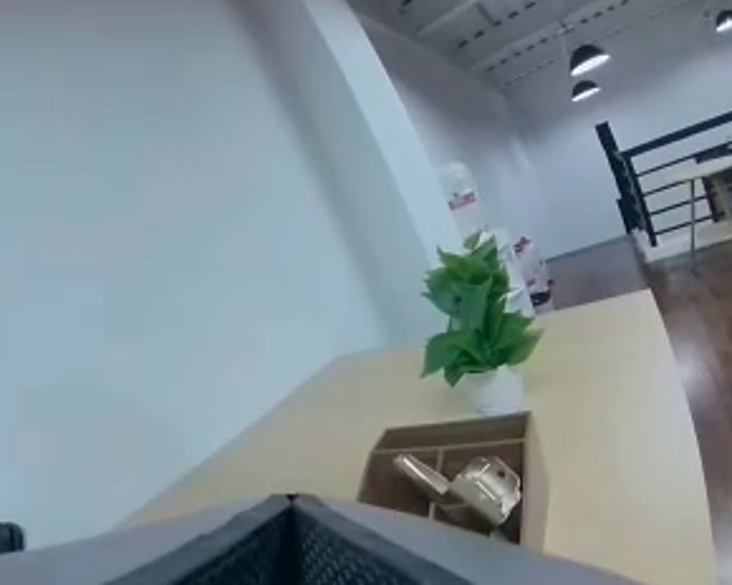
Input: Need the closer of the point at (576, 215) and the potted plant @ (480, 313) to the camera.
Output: the potted plant @ (480, 313)
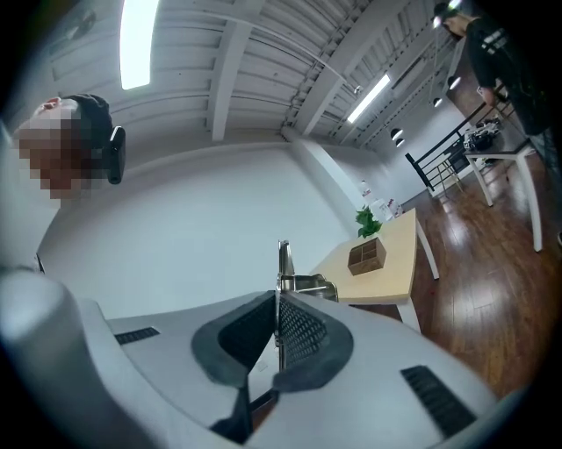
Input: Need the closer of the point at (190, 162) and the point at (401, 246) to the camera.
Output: the point at (401, 246)
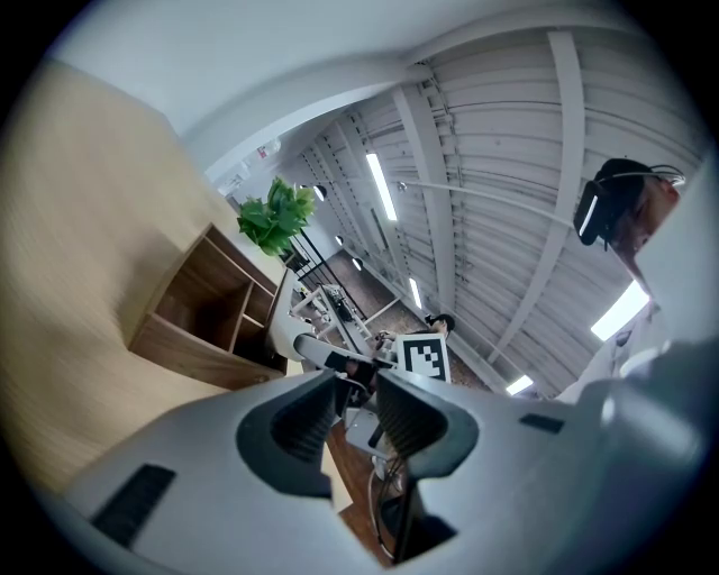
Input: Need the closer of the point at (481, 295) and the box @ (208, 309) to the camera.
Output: the box @ (208, 309)
